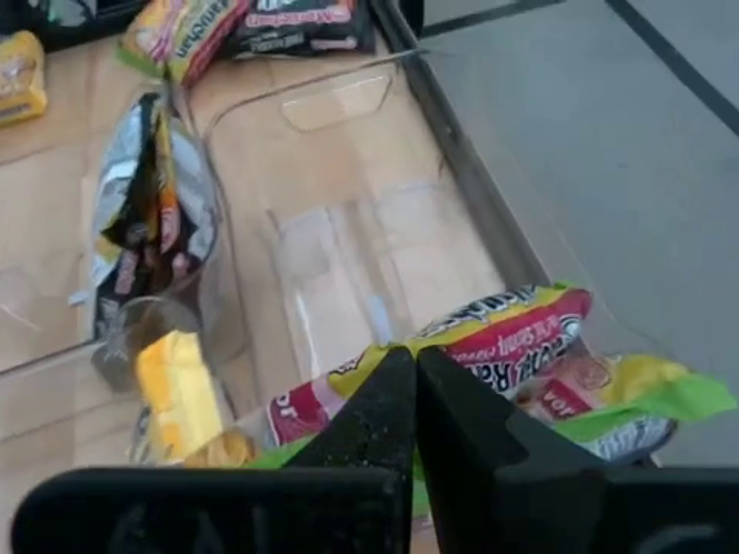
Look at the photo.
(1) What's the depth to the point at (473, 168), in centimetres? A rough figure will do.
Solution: 37
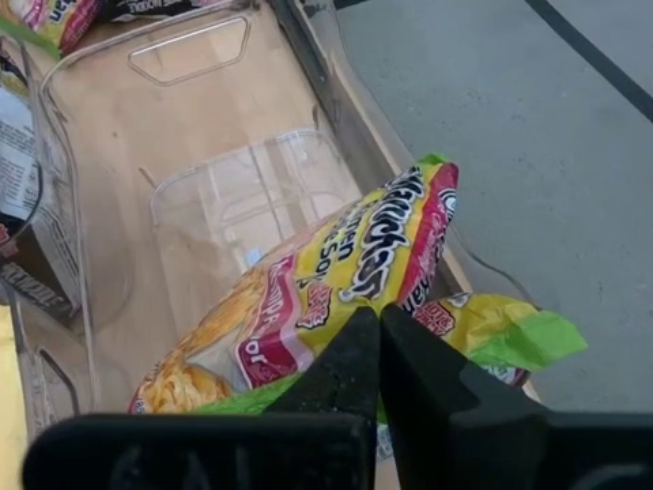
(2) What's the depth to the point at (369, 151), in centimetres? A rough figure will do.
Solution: 31
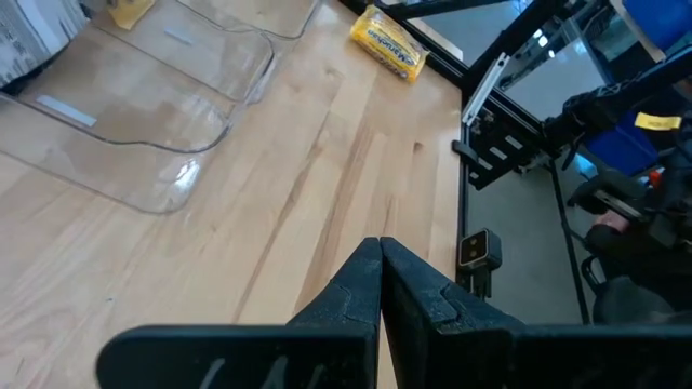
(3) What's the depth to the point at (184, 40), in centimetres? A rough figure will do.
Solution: 41
